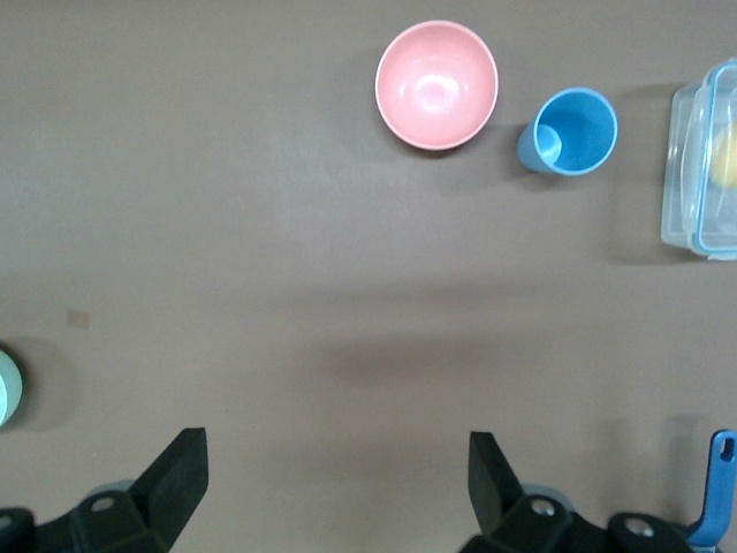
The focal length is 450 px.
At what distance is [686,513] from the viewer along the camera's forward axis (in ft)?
1.99

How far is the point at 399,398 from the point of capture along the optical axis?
1.949ft

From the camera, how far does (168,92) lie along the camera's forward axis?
1.801 ft

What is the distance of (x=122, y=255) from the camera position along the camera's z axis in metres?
0.58

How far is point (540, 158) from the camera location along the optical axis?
449mm

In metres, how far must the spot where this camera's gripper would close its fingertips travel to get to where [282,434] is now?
0.48

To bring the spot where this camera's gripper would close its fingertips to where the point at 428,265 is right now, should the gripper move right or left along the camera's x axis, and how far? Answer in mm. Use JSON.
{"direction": "right", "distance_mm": 84}

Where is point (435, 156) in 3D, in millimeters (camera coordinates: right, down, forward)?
(80, -152, 552)

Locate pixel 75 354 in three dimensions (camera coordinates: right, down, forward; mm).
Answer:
(-399, 102, 596)

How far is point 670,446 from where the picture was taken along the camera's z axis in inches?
23.39

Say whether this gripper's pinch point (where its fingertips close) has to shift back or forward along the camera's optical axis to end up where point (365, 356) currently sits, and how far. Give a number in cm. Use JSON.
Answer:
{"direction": "forward", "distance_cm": 42.4}

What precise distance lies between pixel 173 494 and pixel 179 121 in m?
0.53

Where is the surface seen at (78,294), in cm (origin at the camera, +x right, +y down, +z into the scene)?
(-38.7, 2.1, 58.5)

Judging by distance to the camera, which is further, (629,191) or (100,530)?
(629,191)

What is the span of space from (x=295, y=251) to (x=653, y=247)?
455 millimetres

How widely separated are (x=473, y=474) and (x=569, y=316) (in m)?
0.49

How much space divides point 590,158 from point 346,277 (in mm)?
312

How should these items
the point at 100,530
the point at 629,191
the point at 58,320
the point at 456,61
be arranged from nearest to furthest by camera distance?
the point at 100,530, the point at 456,61, the point at 629,191, the point at 58,320

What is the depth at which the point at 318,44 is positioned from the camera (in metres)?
0.54

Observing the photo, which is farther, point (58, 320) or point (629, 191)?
point (58, 320)

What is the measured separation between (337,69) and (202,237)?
0.27 meters

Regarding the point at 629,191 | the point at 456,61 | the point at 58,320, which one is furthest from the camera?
the point at 58,320

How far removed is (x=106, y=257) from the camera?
22.74 inches

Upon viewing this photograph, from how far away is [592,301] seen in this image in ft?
1.88

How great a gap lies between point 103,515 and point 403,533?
24.03 inches

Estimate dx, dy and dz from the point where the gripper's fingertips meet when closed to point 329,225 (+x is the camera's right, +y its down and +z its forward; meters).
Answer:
(-0.042, -0.127, 0.402)

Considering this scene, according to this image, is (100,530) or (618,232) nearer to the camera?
(100,530)
